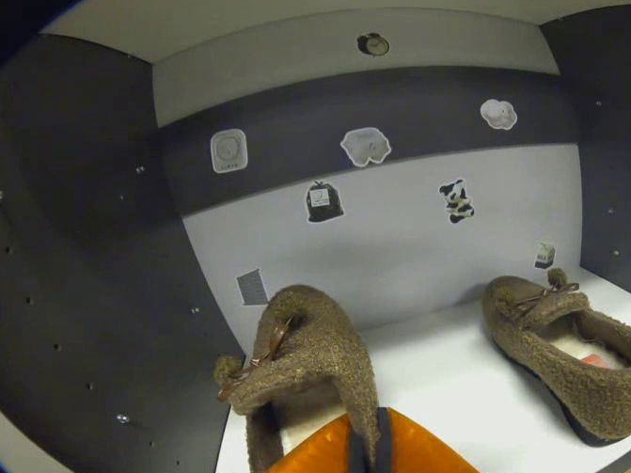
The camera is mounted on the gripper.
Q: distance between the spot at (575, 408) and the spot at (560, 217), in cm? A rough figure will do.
~32 cm
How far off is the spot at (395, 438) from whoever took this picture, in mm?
~90 mm
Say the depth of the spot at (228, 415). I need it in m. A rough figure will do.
~0.26 m
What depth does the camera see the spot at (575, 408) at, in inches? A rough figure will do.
~4 in
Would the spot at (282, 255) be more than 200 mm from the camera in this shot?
yes
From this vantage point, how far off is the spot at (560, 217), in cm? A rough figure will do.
~32 cm
